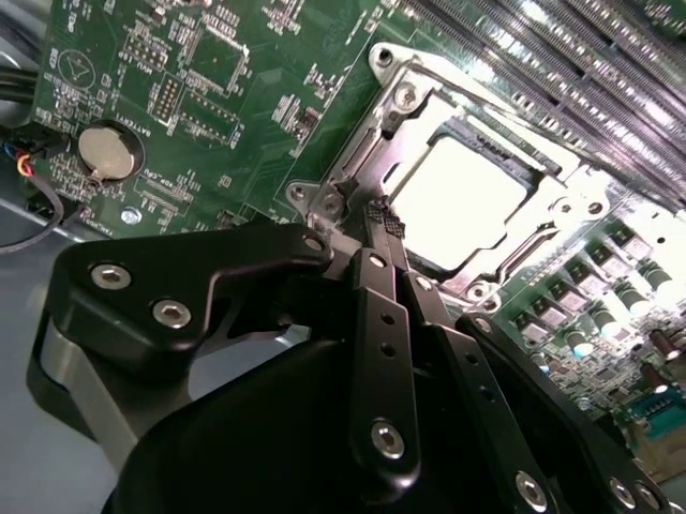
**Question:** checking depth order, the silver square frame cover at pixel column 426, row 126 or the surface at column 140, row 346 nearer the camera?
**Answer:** The surface at column 140, row 346

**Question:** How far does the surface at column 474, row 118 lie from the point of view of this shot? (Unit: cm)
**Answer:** 13.6 centimetres

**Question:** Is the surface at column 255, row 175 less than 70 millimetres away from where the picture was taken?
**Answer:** No

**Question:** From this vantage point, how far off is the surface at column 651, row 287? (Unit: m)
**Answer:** 0.167 metres

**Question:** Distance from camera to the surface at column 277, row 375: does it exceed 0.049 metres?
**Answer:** Yes

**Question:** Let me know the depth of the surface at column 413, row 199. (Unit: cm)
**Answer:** 15.0 centimetres

